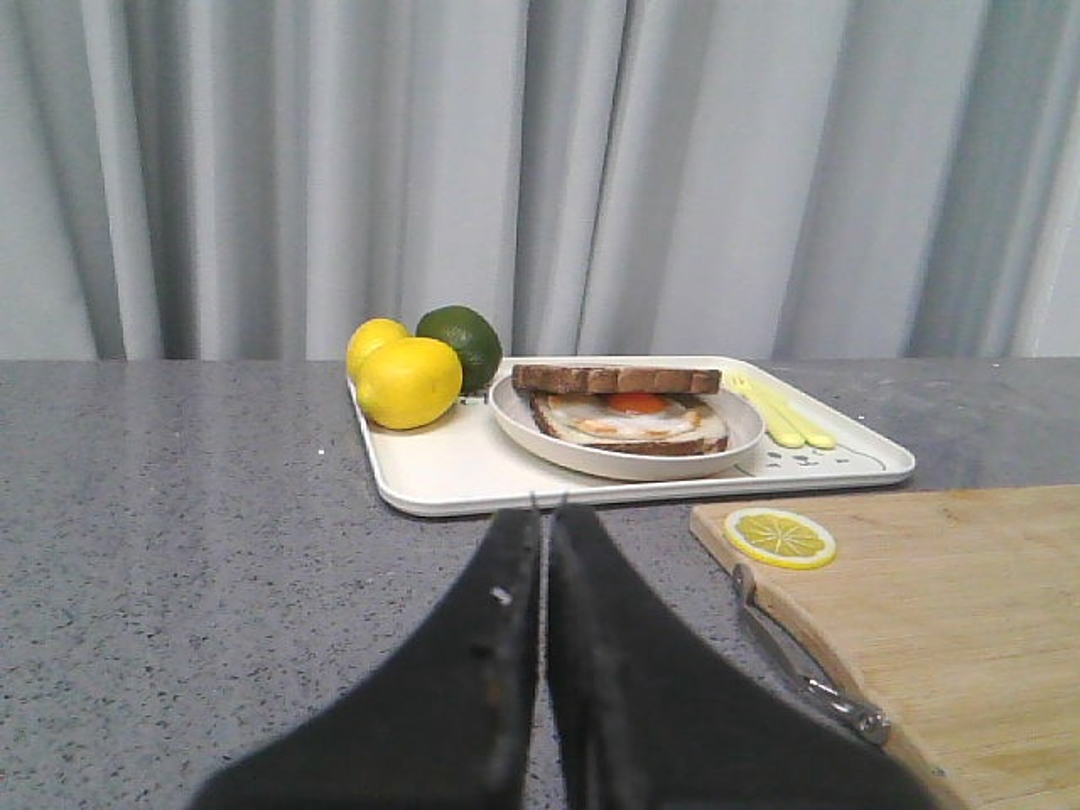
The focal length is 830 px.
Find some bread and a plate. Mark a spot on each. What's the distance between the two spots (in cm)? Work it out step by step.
Bread: pixel (530, 378), depth ≈ 60.3 cm
Plate: pixel (508, 421), depth ≈ 55.2 cm
Offset across the image ≈ 3.1 cm
Depth offset = 60.3 − 55.2 = 5.1 cm
Distance = √(offset across the image² + depth offset²) = √(3.1² + 5.1²) = 6.0 cm
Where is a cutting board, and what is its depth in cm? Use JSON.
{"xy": [942, 611], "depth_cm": 40.1}
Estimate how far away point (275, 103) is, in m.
0.692
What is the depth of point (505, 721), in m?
0.067
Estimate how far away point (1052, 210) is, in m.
0.922
